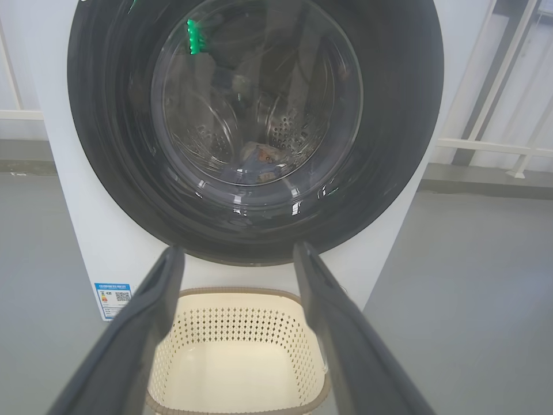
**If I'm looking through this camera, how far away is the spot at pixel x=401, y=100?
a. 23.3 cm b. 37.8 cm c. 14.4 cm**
b

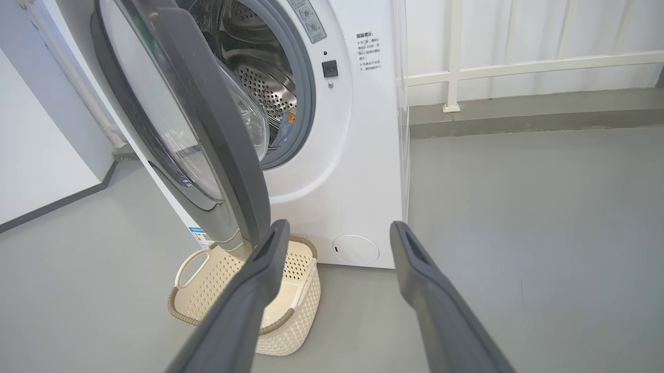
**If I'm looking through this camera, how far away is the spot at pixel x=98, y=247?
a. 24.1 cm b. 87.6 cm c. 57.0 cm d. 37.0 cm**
b

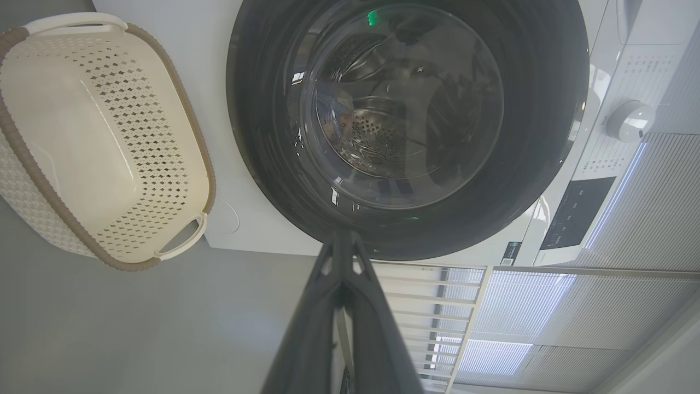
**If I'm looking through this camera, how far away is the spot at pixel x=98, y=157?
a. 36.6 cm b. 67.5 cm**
a

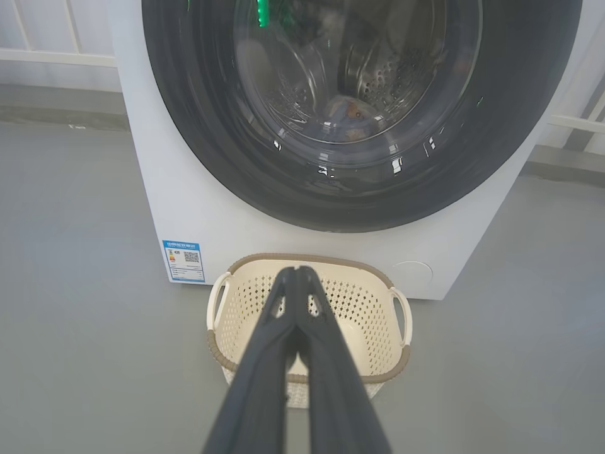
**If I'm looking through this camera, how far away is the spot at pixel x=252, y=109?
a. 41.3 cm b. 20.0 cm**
a

